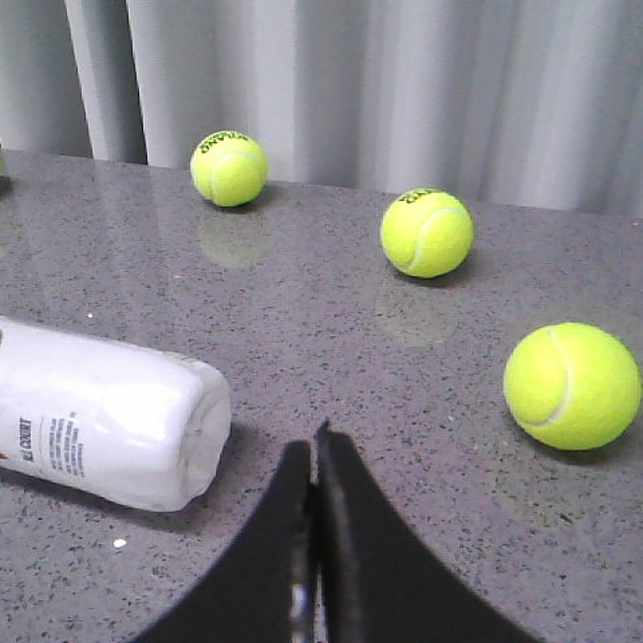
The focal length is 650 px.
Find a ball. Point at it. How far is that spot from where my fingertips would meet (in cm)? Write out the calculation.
Where the fingertips would meet: at (320, 485), depth ≈ 11.7 cm
Ball: at (571, 375), depth ≈ 32.4 cm
Forward = object depth − fingertip depth = 32.4 − 11.7 = 20.7 cm
Right of the fingertips ≈ 12.5 cm
Down from the fingertips ≈ 0.2 cm
Distance = √(forward² + right² + down²) = √(20.7² + 12.5² + 0.2²) = 24.2 cm
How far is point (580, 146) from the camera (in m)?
0.575
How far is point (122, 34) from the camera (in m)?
0.644
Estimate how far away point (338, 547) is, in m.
0.082
